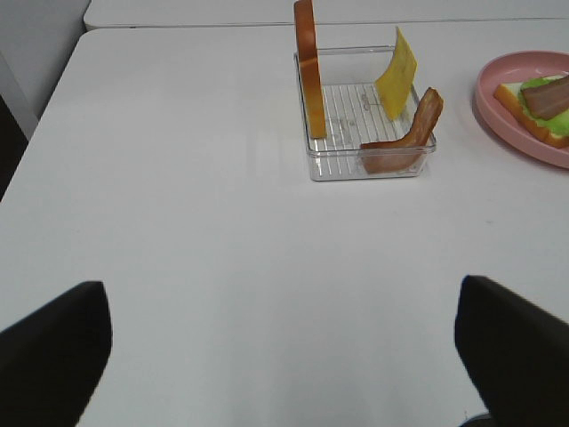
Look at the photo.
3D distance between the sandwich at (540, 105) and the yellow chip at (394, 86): 16.7 centimetres
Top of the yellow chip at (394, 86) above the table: 7.1 centimetres
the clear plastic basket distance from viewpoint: 55.5 centimetres
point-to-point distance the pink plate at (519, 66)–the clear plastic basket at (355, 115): 24.0 centimetres
